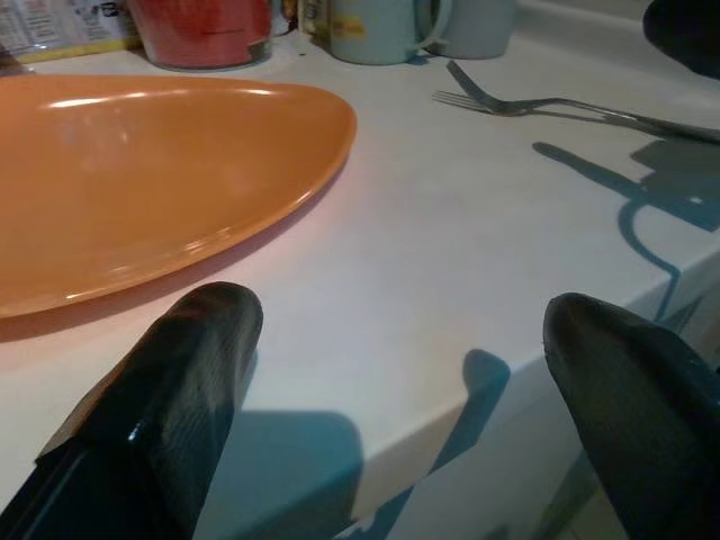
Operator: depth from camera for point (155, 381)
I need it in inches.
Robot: 2.5 inches
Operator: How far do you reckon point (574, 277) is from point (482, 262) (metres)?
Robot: 0.035 metres
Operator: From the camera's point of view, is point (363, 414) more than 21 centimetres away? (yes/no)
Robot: no
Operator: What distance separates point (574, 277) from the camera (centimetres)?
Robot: 17.4 centimetres
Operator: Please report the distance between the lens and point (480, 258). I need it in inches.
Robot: 7.1 inches
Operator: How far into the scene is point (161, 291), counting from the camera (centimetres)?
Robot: 15.9 centimetres
